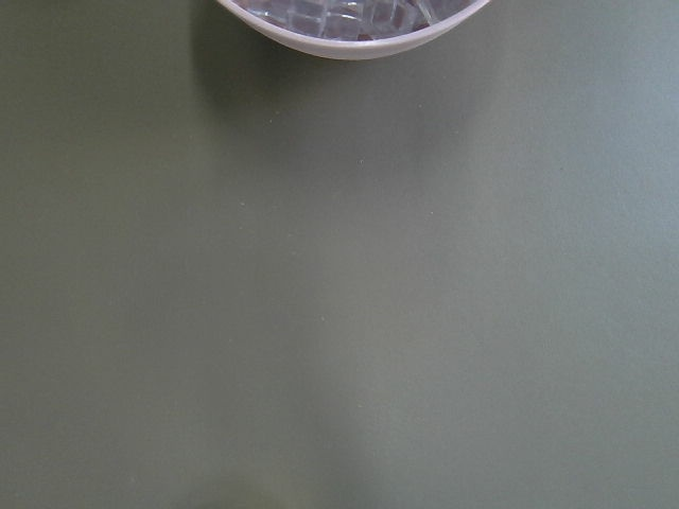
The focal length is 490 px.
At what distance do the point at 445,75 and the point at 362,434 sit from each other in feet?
0.800

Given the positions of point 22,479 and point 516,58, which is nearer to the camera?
point 516,58

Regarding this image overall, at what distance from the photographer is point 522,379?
0.328m

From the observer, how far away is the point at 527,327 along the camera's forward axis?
1.069ft

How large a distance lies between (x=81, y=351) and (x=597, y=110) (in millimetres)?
378

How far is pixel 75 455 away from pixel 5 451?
0.049 m

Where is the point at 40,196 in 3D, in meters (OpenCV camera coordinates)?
(-0.200, -0.038, 0.327)

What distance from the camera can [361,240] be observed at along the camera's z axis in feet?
1.066

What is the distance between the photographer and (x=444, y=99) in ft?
1.045

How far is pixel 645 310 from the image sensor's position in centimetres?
32.4

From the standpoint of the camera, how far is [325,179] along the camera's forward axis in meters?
0.323

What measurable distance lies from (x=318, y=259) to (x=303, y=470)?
144 millimetres

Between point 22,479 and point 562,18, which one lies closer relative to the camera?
point 562,18

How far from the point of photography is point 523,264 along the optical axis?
0.324 metres

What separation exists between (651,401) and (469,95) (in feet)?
0.778

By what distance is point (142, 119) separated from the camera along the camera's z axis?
0.323 meters

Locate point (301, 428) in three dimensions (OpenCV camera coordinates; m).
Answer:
(-0.026, 0.119, 0.332)

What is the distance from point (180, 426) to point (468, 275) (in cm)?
21.9

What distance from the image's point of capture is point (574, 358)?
0.326 m

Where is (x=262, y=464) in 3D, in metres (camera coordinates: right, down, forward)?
(-0.053, 0.145, 0.334)
